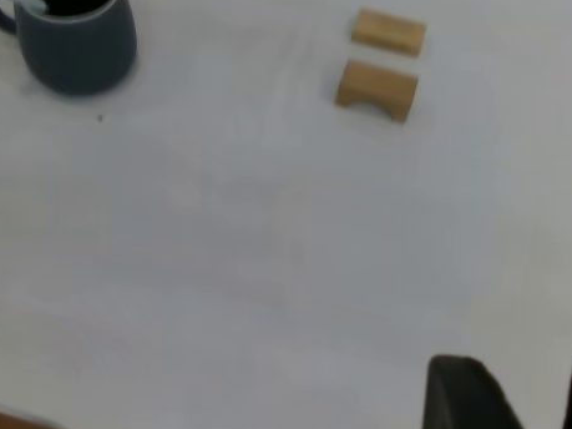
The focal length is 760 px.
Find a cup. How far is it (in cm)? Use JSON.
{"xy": [76, 46], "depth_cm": 57.6}
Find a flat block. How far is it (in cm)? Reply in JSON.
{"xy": [389, 30], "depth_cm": 67.0}
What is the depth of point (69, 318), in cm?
52.3
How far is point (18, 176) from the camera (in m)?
0.583
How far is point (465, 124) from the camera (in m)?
0.629
